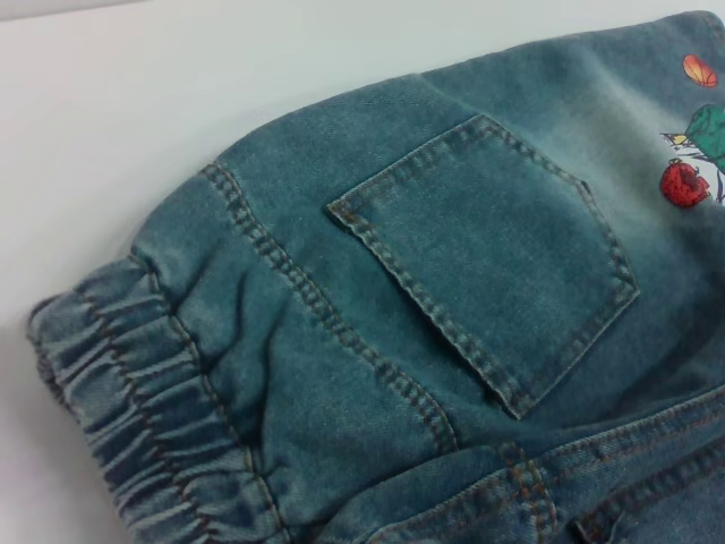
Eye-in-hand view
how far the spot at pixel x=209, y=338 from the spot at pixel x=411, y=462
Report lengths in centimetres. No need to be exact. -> 9 centimetres
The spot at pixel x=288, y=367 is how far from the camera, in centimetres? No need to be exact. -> 26 centimetres
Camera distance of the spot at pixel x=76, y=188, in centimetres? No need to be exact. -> 28 centimetres
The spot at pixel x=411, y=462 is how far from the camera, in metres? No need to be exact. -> 0.26 metres
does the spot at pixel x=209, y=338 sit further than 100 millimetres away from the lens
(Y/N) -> Y
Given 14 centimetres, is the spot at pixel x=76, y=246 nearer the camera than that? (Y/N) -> N
